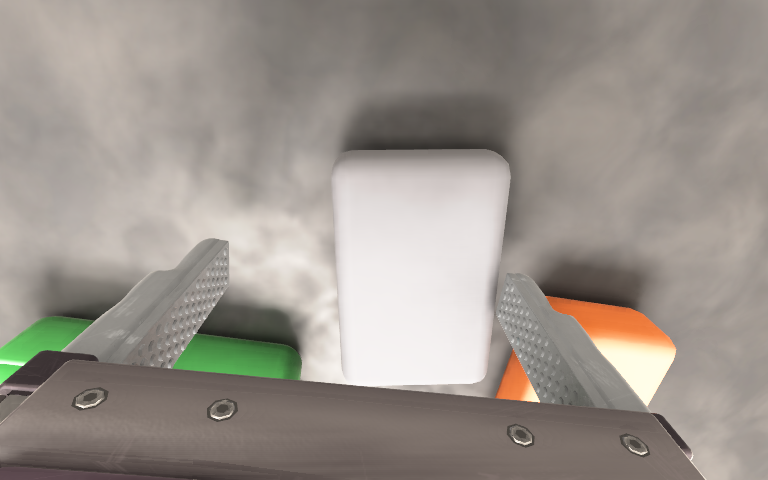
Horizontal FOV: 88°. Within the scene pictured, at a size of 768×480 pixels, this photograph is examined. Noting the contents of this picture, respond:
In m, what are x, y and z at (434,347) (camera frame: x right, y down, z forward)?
(0.022, 0.048, 0.178)

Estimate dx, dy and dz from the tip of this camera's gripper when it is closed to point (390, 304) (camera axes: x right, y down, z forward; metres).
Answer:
(0.009, 0.012, 0.005)

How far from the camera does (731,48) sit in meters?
0.157

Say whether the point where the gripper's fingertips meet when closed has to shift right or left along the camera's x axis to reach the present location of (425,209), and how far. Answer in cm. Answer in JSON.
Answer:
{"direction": "right", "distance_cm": 2.2}

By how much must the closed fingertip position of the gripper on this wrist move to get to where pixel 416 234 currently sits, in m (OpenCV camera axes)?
(0.019, -0.018, -0.007)

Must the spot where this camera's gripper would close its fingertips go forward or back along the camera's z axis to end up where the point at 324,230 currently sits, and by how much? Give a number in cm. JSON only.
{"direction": "forward", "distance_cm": 1.9}

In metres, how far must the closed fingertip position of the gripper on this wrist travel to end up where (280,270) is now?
0.051

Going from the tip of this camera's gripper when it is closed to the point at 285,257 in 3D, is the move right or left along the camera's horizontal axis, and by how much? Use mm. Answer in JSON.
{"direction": "left", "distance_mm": 40}

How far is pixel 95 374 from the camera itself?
68mm

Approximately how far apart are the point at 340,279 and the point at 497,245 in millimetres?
66

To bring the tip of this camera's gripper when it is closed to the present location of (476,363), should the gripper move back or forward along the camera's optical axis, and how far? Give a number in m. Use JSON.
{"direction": "forward", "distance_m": 0.019}

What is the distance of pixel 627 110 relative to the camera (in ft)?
0.542

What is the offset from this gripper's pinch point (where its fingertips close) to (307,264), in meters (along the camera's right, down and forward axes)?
(-0.030, -0.004, 0.026)

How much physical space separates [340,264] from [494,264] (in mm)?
63

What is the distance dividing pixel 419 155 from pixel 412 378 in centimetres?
10.1

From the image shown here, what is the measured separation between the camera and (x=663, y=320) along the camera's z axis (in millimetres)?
207

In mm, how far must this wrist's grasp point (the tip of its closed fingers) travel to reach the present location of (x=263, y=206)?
58

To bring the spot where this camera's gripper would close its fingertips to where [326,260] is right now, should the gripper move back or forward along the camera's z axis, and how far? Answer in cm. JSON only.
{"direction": "forward", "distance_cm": 2.5}

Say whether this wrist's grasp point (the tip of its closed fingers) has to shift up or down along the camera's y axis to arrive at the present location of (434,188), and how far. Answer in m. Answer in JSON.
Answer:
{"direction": "up", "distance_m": 0.035}

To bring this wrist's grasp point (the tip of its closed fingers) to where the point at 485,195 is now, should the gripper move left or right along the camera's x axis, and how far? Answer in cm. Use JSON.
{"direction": "right", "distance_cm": 4.5}
